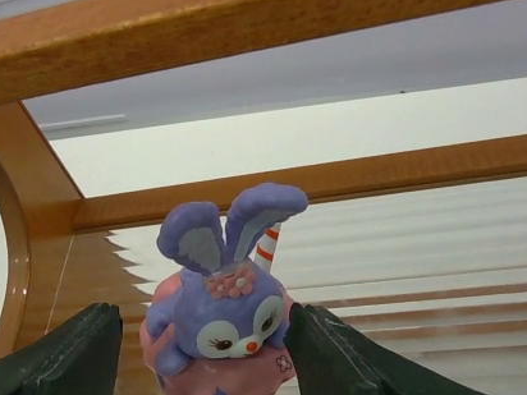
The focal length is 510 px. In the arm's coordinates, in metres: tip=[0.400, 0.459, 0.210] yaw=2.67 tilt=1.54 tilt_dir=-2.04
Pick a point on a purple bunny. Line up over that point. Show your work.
Purple bunny: at (227, 309)
Where the gripper would land: (198, 294)
Offset right in the picture: about 0.009 m
Offset up in the picture: about -0.009 m
Picture right, in the arm's axes = (cos(yaw), sin(yaw)) = (cos(2.67), sin(2.67)) = (-0.891, 0.454)
Picture up, in the arm's axes = (-sin(yaw), cos(yaw)) = (-0.454, -0.891)
Move = offset right * picture right + offset up * picture up = 0.009 * (-0.891, 0.454) + (-0.009) * (-0.454, -0.891) = (-0.004, 0.012) m
Target = tip + move = (0.400, 0.459) + (-0.004, 0.012) = (0.396, 0.471) m
Distance to move = sqrt((-0.004)^2 + 0.012^2) = 0.013 m
Already lined up (within 0.02 m)? 0.013 < 0.02, so yes
